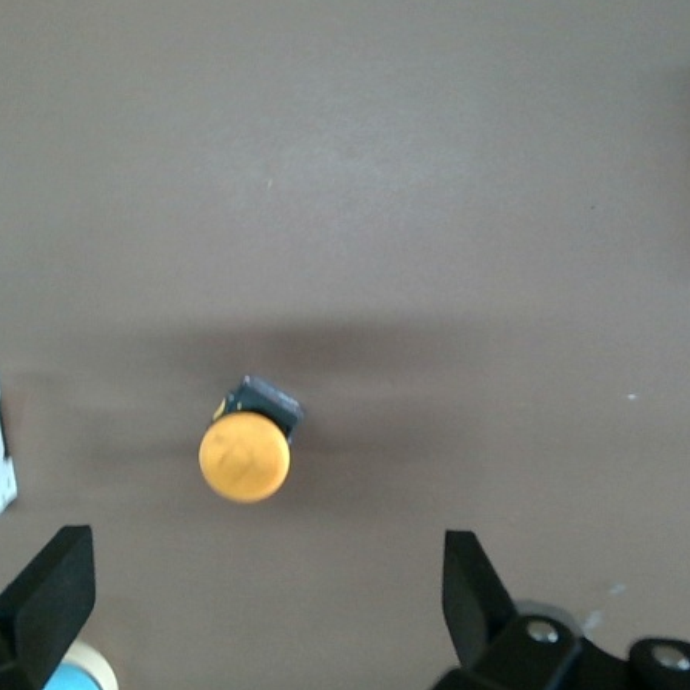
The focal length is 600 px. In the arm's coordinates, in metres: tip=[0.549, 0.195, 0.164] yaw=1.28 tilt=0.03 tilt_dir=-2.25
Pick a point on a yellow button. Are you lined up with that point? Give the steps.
Yellow button: at (242, 448)
Where the gripper would land: (298, 415)
Error right in the image ≈ -0.023 m
Error up in the image ≈ -0.002 m
Image right, in the arm's axes = (cos(yaw), sin(yaw)) = (cos(1.28), sin(1.28)) = (0.287, 0.958)
Image up, in the arm's axes = (-sin(yaw), cos(yaw)) = (-0.958, 0.287)
Move = error right × image right + error up × image up = -0.023 × (0.287, 0.958) + (-0.002) × (-0.958, 0.287) = (-0.005, -0.023) m
Target = tip + move = (0.549, 0.195) + (-0.005, -0.023) = (0.544, 0.172) m
Distance to move = √((-0.005)² + (-0.023)²) = 0.024 m
Lined up (within 0.02 m)? 0.024 ≥ 0.02, so no
